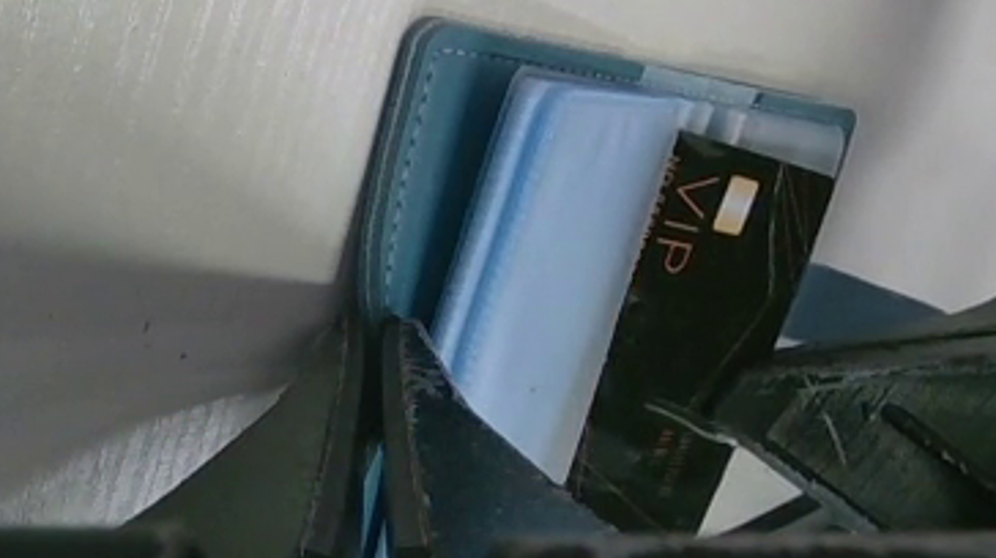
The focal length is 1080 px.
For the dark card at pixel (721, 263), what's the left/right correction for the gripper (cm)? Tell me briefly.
Approximately 6.3 cm right.
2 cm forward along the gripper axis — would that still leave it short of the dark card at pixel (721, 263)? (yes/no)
yes
